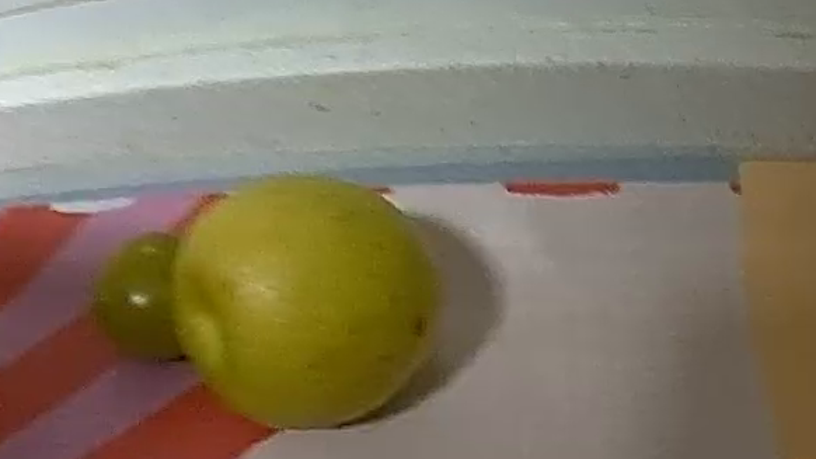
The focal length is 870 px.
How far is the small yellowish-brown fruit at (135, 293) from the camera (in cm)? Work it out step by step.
Actual size ≈ 2.6 cm
Opposite edges: (133, 238), (139, 357)
Size in the image = √((139 - 133)² + (357 - 238)²) = 119 px
Distance from the camera = focal length · actual size / size in the image = 870 · 2.6 / 119 = 19.0 cm
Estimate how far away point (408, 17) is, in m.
0.19
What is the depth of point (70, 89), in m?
0.20
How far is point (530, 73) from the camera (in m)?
0.18
